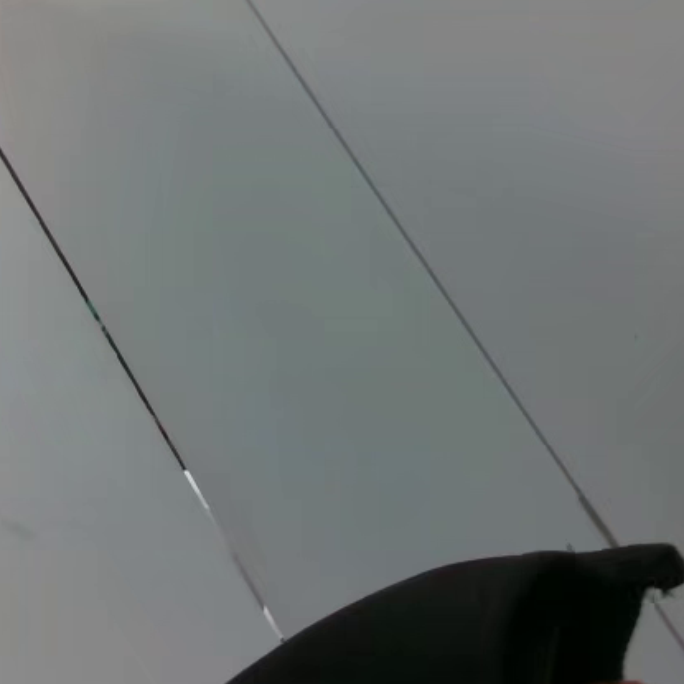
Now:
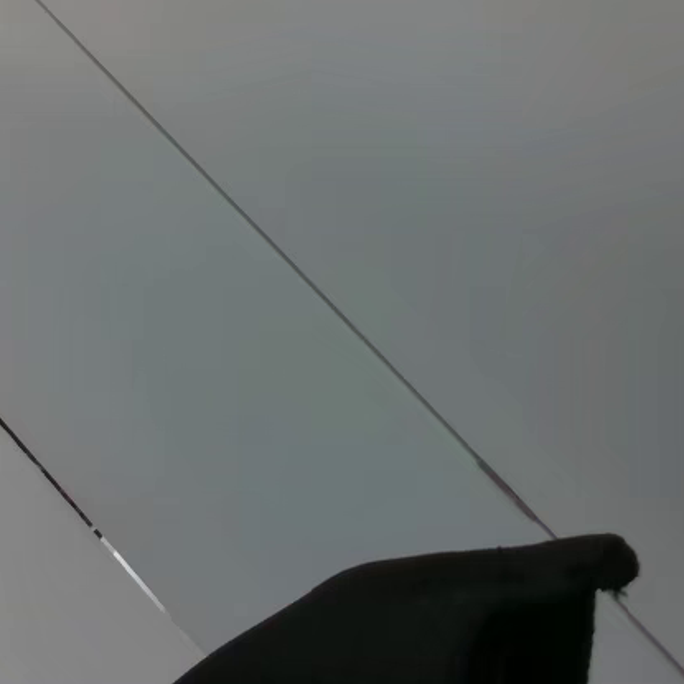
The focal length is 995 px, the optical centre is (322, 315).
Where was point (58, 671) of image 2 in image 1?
[137, 606]
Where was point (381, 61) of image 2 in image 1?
[555, 100]
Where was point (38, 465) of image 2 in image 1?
[152, 414]
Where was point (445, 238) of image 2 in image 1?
[584, 274]
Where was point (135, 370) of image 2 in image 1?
[261, 343]
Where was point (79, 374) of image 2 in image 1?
[208, 338]
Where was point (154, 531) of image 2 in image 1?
[248, 495]
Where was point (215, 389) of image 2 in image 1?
[332, 375]
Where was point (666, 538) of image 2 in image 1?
out of view
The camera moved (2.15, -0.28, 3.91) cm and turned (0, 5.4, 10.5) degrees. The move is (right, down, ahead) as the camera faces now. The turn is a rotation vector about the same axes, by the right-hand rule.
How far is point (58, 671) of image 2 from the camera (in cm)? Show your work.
Same point in image 1: (137, 606)
Lens distortion: small
With the camera's turn undone = (137, 606) rotated by (0, -5.4, -10.5) degrees = (96, 650)
Disparity in x = 96 − 58 = 38 px
Pixels from centre = 96 − 322 = -226 px
Depth = (focal length × move right − pixels from centre × move ahead) ÷ disparity = (995 × 2.15 − (-226) × 3.91) ÷ 38 = (2139.25 − (-883.66)) ÷ 38 = 3022.91 ÷ 38 = 79.6 cm
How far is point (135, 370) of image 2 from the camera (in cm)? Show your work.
Same point in image 1: (261, 343)
Lens distortion: small
With the camera's turn undone = (261, 343) rotated by (0, -5.4, -10.5) degrees = (173, 363)
Disparity in x = 173 − 135 = 38 px
Pixels from centre = 173 − 322 = -149 px
Depth = (focal length × move right − pixels from centre × move ahead) ÷ disparity = (995 × 2.15 − (-149) × 3.91) ÷ 38 = (2139.25 − (-582.59)) ÷ 38 = 2721.84 ÷ 38 = 71.6 cm
